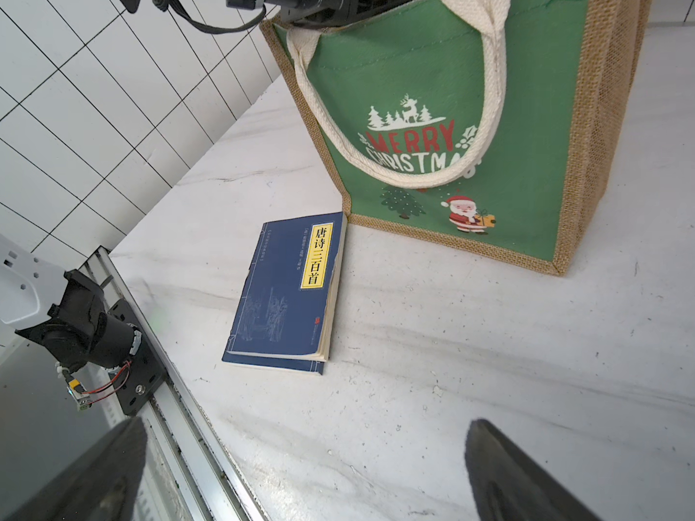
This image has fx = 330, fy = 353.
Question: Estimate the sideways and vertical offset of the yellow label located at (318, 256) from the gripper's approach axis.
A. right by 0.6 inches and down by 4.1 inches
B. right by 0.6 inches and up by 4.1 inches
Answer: A

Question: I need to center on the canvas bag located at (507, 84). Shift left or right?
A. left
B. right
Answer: B

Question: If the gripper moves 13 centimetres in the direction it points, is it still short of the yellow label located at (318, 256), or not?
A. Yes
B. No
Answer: A

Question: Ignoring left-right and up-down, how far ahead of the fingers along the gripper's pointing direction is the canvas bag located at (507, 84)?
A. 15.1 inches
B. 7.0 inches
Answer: B

